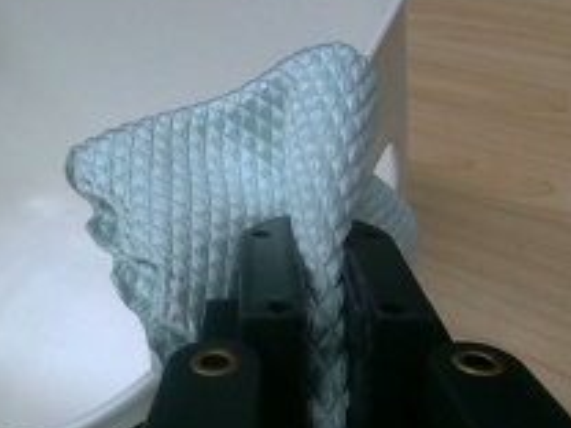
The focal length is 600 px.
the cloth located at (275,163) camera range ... 11 cm.
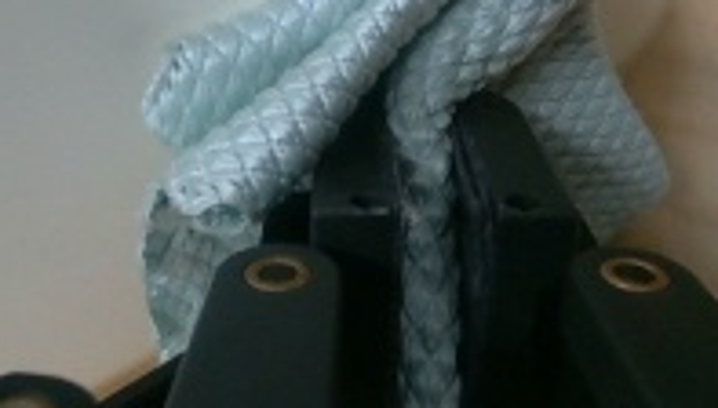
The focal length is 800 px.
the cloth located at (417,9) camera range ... 9 cm.
